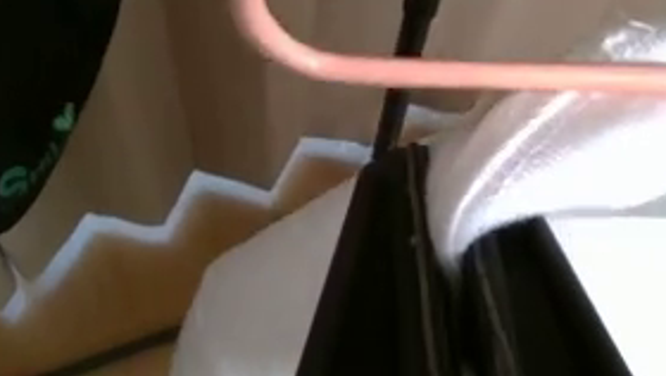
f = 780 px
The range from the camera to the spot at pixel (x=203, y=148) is 47 inches.
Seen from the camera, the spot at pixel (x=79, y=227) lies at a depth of 49 inches.
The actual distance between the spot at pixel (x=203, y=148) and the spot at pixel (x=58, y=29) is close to 27 inches.
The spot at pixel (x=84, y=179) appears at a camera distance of 45 inches.
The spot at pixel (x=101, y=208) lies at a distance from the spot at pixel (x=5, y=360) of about 10 inches.
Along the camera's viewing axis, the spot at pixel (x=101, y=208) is 48 inches out.
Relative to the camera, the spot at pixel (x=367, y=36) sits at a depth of 43 inches.
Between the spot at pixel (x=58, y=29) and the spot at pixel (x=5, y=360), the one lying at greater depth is the spot at pixel (x=5, y=360).
